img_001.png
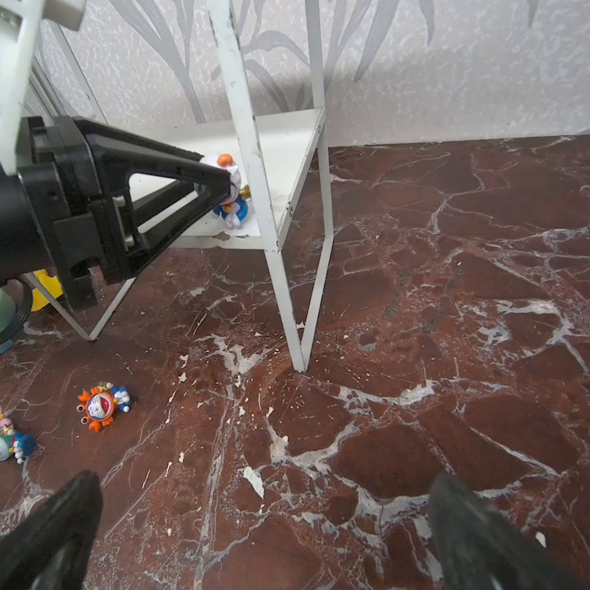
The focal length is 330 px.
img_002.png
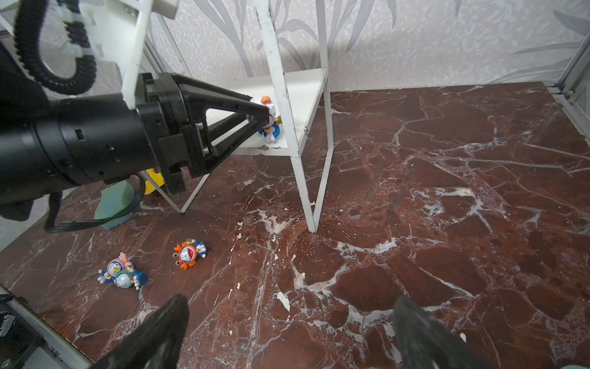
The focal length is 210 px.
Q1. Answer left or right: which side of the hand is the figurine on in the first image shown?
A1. Left.

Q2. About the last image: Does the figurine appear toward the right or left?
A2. Left.

